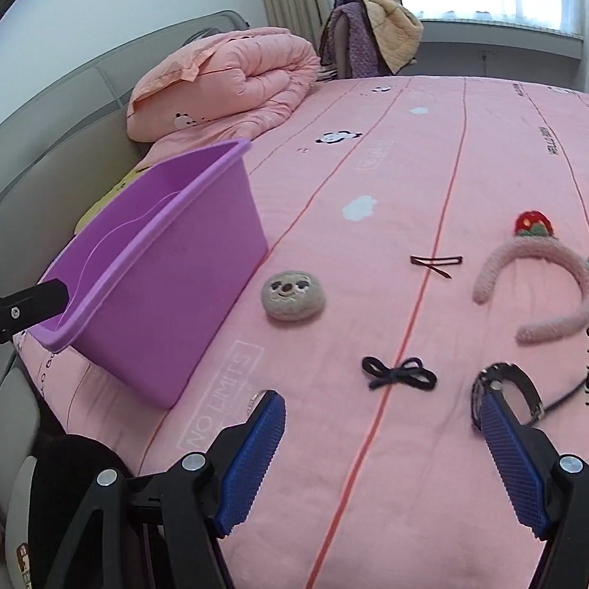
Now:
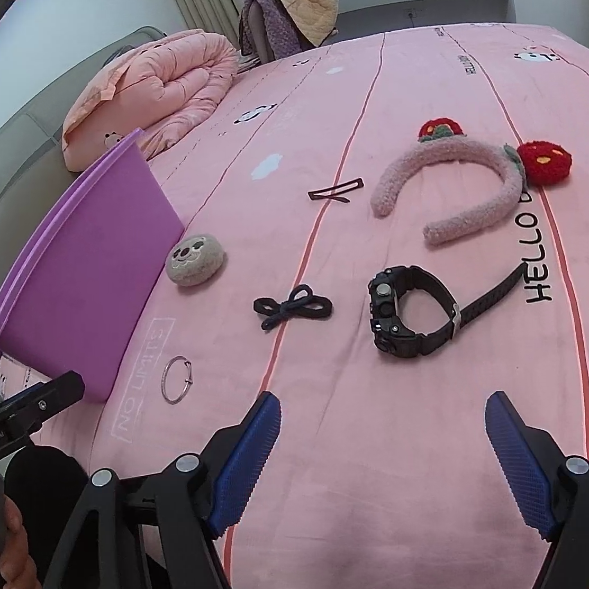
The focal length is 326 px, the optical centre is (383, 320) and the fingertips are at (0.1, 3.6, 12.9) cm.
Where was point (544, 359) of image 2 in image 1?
out of view
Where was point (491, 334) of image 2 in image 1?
[558, 427]
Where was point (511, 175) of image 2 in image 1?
out of view
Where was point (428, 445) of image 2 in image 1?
[504, 506]
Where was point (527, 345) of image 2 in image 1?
[580, 440]
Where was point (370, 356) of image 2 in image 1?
[464, 430]
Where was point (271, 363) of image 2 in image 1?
[376, 421]
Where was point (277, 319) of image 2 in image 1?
[384, 381]
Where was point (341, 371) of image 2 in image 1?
[439, 438]
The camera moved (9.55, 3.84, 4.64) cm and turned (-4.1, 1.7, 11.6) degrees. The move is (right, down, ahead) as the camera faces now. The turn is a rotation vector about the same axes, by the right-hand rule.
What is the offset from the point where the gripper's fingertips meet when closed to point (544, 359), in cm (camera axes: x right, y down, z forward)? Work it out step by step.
Match in image 1: out of view, so can't triangulate
Estimated depth ≈ 21.5 cm
Right of the camera ≈ 11.6 cm
Down from the camera ≈ 2.8 cm
Offset = (right, down, depth) - fingertips = (11.6, 2.8, 21.5) - (0.1, 3.6, 12.9) = (11.5, -0.8, 8.6) cm
Would closing now pinch that exact spot? no
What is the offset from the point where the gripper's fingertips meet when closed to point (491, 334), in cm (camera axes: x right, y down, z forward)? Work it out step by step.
Match in image 1: (558, 427)
Lens distortion: too large to triangulate
Estimated depth ≈ 23.5 cm
Right of the camera ≈ 8.1 cm
Down from the camera ≈ 1.0 cm
Offset = (right, down, depth) - fingertips = (8.1, 1.0, 23.5) - (0.1, 3.6, 12.9) = (8.0, -2.6, 10.6) cm
Would closing now pinch that exact spot? no
